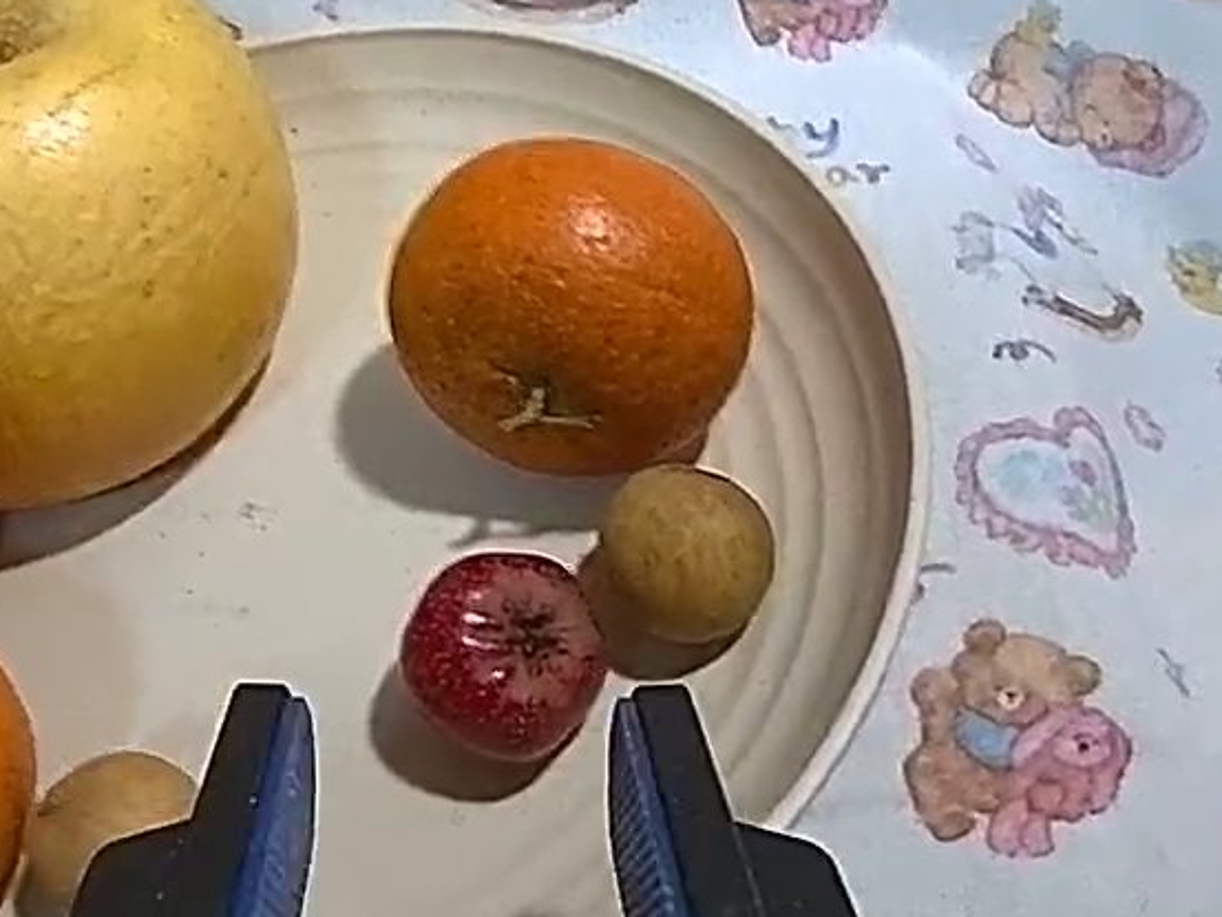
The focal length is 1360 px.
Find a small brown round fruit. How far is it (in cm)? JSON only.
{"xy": [688, 555], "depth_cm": 16.9}
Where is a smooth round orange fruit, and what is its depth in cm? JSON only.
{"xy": [566, 286], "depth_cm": 17.2}
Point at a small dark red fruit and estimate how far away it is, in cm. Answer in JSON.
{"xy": [504, 655], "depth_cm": 16.2}
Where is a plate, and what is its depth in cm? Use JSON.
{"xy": [467, 913], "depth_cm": 16.0}
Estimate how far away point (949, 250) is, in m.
0.226
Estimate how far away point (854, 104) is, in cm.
26.0
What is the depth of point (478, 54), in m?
0.246
